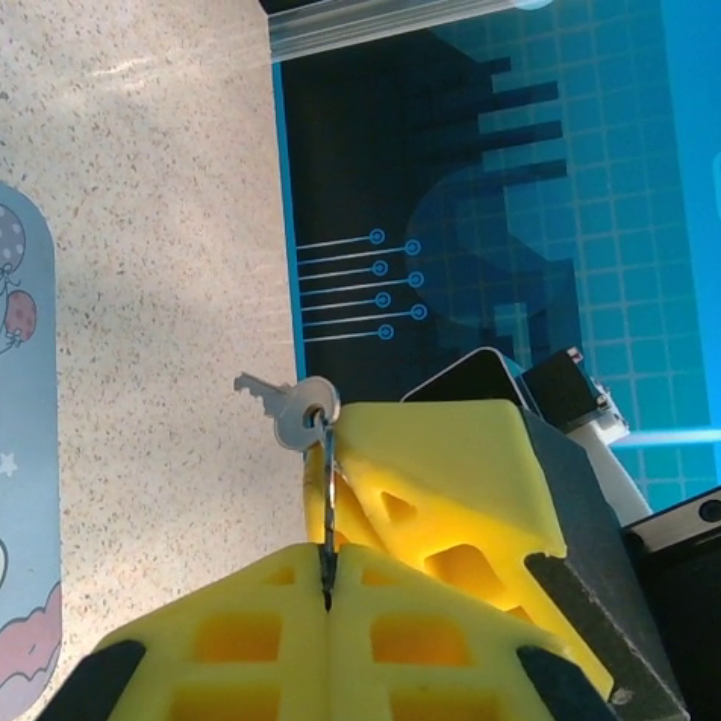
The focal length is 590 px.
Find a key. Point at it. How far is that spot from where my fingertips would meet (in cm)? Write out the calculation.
Where the fingertips would meet: pixel (329, 579), depth: about 9.3 cm
Key: pixel (306, 408), depth: about 10.1 cm
Forward = object depth - fingertip depth = 10.1 - 9.3 = 0.8 cm
Right of the fingertips: about -0.4 cm
Down from the fingertips: about -2.6 cm
Straight-line distance = sqrt(forward^2 + right^2 + down^2) = sqrt(0.8^2 + (-0.4)^2 + (-2.6)^2) = 2.7 cm
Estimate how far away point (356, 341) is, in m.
0.685
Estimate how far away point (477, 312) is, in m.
0.652
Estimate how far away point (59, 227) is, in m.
0.280
